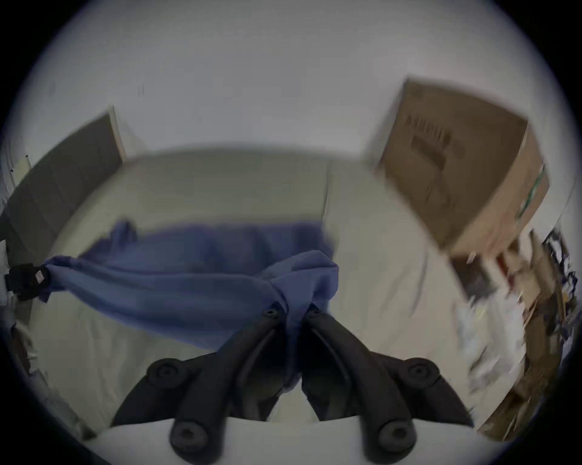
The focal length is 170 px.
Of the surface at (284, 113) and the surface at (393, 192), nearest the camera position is the surface at (393, 192).
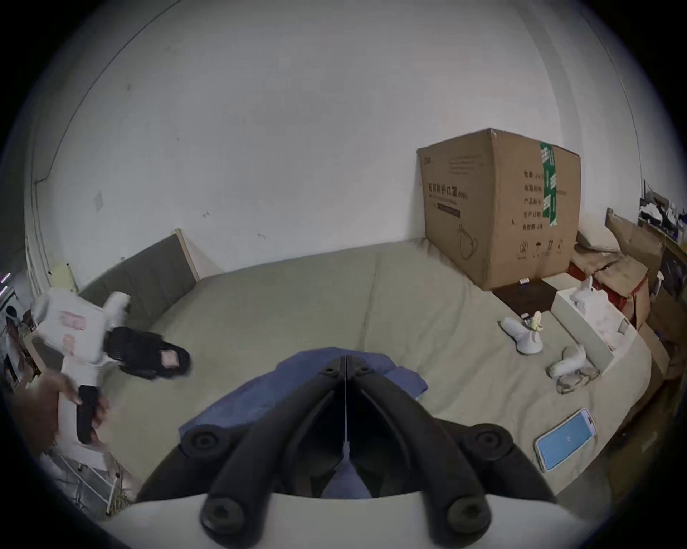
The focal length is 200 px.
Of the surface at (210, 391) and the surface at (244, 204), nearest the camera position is the surface at (210, 391).
